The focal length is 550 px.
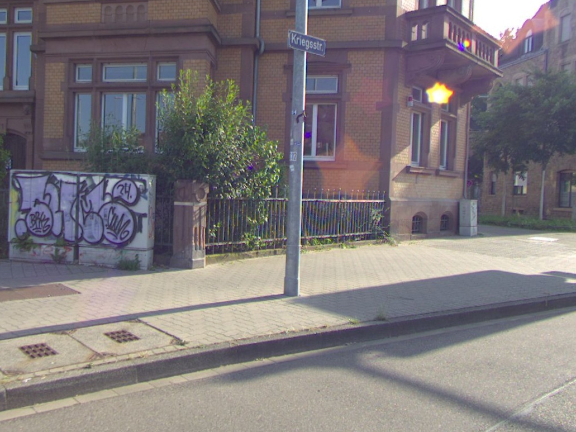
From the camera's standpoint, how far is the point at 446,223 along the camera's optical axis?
16.7 meters

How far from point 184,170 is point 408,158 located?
26.3 ft

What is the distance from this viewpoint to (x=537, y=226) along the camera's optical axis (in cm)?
2248

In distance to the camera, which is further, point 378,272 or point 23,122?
point 23,122

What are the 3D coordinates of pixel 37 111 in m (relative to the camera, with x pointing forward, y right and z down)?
(14.06, -6.77, -2.72)

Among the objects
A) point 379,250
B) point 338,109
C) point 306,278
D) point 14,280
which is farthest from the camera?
point 338,109

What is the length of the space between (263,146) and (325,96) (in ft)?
17.4

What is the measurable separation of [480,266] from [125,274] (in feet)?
20.3

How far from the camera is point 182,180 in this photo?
831 centimetres

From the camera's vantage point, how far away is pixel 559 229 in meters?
20.8

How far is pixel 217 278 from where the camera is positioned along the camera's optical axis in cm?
753

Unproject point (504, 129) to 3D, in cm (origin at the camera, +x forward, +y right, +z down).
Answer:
(2982, 1048, -415)

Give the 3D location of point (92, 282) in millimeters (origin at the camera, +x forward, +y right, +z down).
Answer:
(6734, -2454, 821)

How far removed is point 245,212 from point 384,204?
17.4ft

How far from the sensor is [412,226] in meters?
15.2

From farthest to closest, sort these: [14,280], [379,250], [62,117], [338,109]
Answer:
[338,109]
[62,117]
[379,250]
[14,280]

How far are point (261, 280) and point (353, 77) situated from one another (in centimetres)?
803

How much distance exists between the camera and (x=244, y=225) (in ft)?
32.3

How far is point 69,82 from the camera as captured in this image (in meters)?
12.8

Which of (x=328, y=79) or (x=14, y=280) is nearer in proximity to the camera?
(x=14, y=280)

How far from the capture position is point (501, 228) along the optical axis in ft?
66.0

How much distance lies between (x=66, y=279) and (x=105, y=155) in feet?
8.72

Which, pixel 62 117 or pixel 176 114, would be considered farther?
pixel 62 117
